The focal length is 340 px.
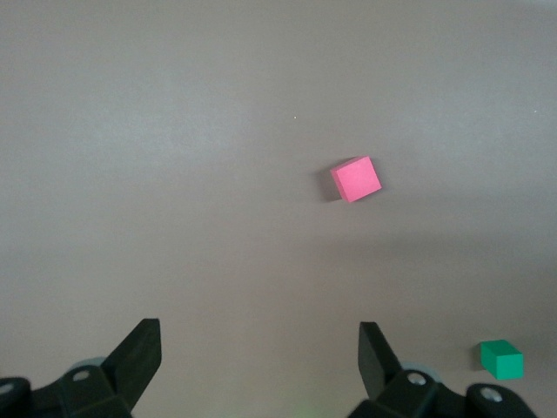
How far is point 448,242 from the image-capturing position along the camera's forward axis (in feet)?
2.098

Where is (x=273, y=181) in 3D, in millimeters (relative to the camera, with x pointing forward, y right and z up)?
(619, -14, 57)

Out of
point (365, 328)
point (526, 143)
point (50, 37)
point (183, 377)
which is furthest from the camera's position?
point (183, 377)

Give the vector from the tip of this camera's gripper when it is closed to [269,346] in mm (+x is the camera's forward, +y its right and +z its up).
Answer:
(504, -13, -203)

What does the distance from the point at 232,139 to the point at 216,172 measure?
0.067 m

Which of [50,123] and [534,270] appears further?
[534,270]

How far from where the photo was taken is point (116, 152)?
60.8 centimetres

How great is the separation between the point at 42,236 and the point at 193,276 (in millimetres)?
293

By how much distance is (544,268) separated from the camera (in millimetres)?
649

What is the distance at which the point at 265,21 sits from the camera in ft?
1.892

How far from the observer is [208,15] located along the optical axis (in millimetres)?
574

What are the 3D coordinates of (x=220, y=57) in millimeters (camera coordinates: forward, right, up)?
(585, -106, 271)

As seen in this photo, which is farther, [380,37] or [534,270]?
[534,270]

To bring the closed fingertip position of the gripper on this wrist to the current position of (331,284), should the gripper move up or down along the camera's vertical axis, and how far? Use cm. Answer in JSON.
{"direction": "down", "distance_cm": 7.6}

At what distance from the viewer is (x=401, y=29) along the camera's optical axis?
58.1cm

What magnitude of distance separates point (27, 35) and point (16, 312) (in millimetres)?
510

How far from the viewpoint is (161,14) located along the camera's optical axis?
573mm

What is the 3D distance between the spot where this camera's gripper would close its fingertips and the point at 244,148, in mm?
482

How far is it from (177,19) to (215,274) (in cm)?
45.9

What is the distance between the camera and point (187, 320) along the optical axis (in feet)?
2.161

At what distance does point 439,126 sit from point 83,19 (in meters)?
0.649

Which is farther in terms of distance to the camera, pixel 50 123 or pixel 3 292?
pixel 3 292

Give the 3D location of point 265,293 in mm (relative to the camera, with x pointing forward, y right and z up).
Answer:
(652, -31, -155)

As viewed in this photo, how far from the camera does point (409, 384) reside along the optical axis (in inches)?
4.01

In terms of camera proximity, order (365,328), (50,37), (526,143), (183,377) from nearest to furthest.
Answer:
(365,328)
(50,37)
(526,143)
(183,377)

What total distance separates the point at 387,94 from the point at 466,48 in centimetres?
15.6

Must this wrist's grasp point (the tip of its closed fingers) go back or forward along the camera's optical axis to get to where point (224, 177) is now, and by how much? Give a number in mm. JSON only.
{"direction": "forward", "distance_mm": 452}
